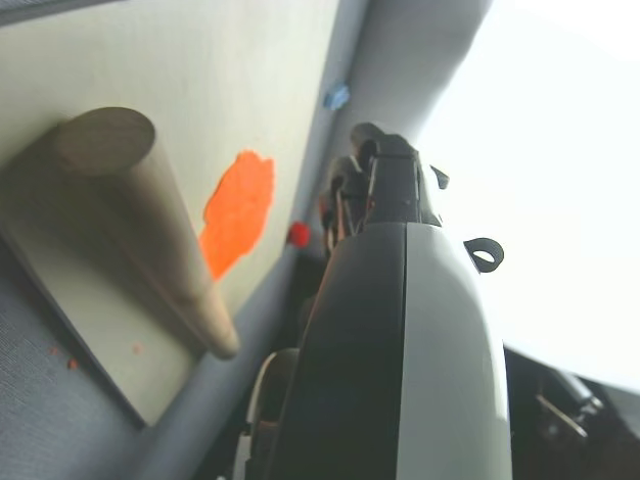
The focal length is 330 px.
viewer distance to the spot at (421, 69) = 33.4 centimeters
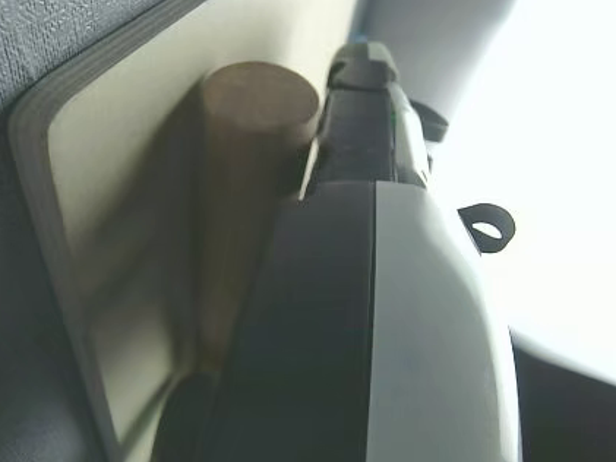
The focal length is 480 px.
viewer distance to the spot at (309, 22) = 18.1 centimeters
